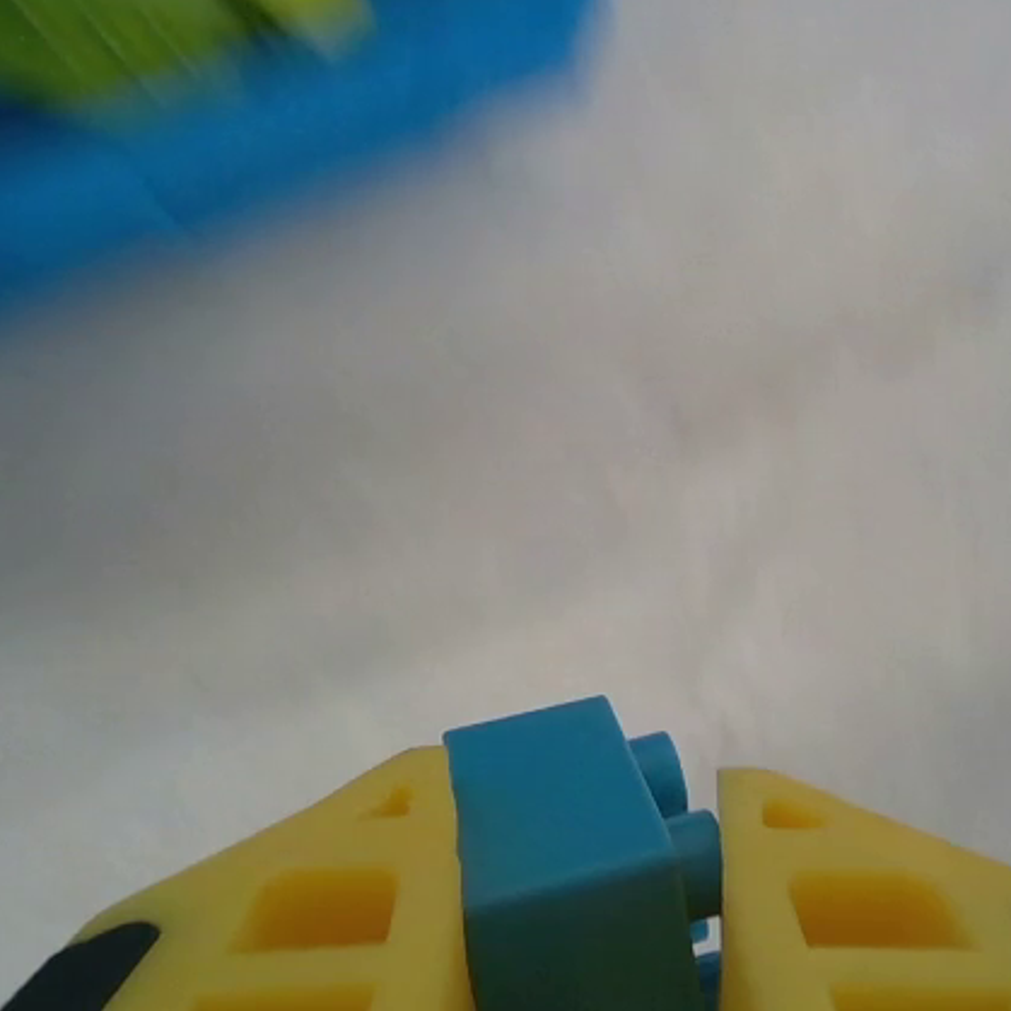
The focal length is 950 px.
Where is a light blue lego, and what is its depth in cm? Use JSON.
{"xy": [589, 860], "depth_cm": 7.0}
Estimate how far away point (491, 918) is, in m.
0.066
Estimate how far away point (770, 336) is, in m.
0.274
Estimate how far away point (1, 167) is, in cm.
17.8
